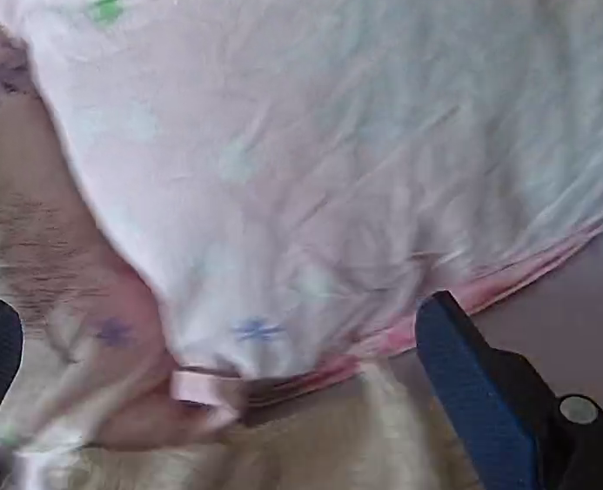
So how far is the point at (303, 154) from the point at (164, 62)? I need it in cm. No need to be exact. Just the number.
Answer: 7
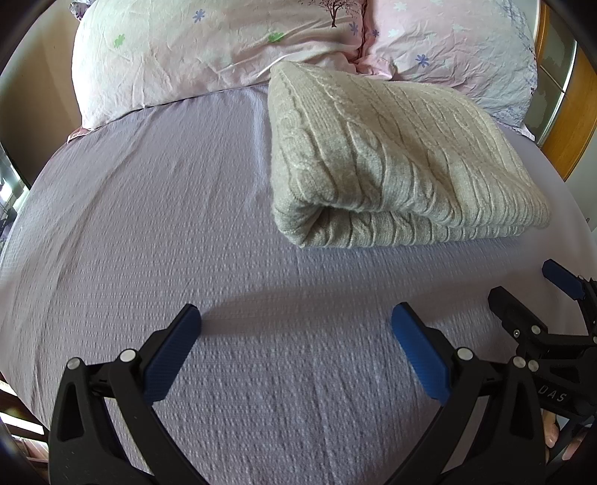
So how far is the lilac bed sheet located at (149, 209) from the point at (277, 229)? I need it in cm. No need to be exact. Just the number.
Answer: 10
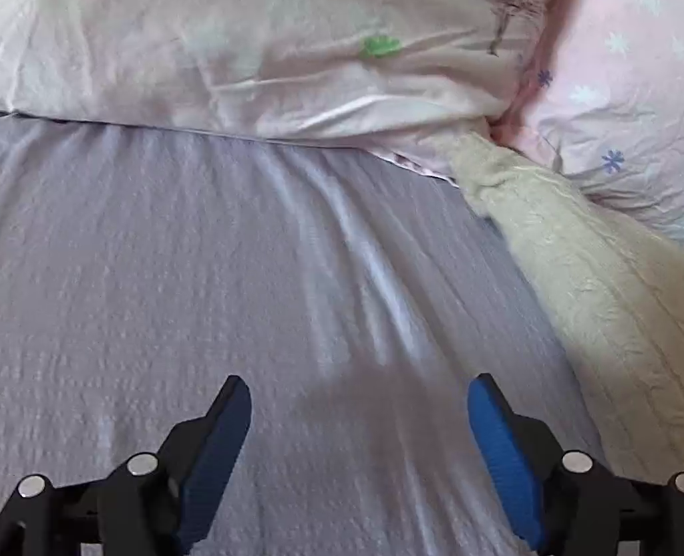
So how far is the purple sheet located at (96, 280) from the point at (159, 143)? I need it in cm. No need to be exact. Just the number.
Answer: 10
